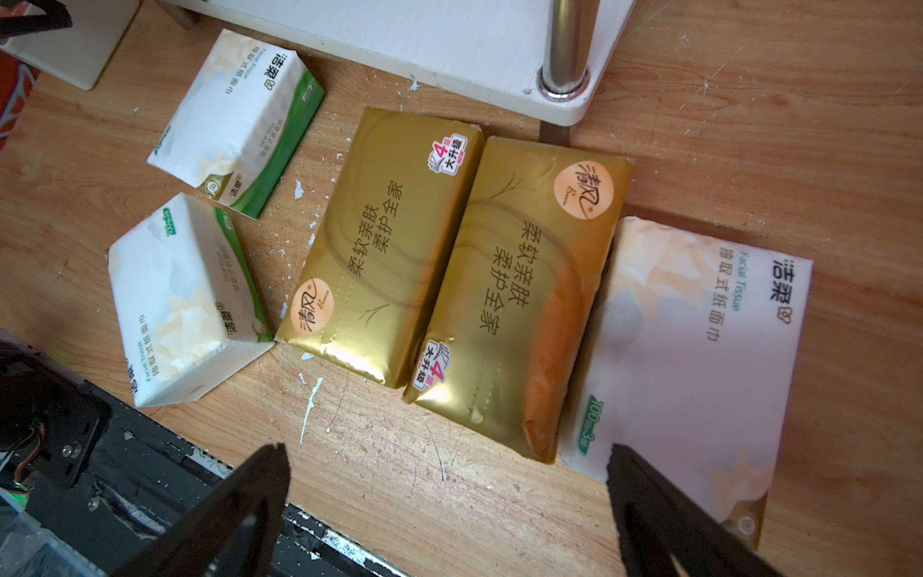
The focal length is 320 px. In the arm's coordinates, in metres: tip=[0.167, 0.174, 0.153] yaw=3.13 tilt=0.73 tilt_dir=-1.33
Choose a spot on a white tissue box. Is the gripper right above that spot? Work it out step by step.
White tissue box: pixel (193, 327)
Where the gripper would land: (483, 426)
Error right in the picture: about -0.215 m
Error up in the picture: about 0.051 m
Picture right, in the arm's axes = (cos(yaw), sin(yaw)) = (cos(3.13), sin(3.13)) = (-1.000, 0.012)
Picture up, in the arm's axes = (-sin(yaw), cos(yaw)) = (-0.012, -1.000)
Move = error right * picture right + error up * picture up = -0.215 * (-1.000, 0.012) + 0.051 * (-0.012, -1.000) = (0.214, -0.054) m
New position = tip + move = (0.167, 0.174) + (0.214, -0.054) = (0.381, 0.120) m
Length of the move = sqrt(0.214^2 + (-0.054)^2) = 0.221 m
Lined up (within 0.02 m)? 0.221 >= 0.02, so no
